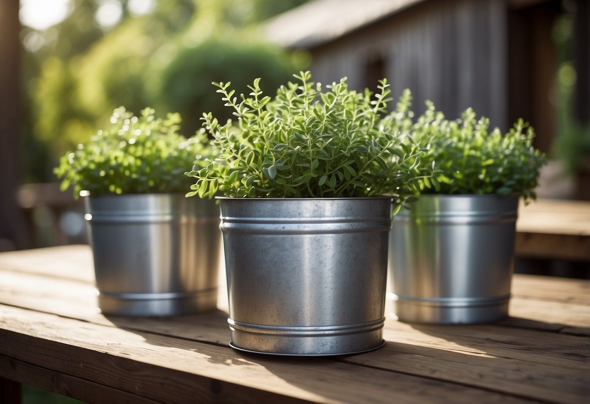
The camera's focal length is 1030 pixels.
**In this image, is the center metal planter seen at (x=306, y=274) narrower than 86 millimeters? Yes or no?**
No.

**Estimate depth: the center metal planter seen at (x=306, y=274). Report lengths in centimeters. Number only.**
99.1

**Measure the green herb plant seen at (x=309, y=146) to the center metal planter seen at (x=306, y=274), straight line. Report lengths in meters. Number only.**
0.123

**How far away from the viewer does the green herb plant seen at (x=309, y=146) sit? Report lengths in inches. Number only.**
39.2

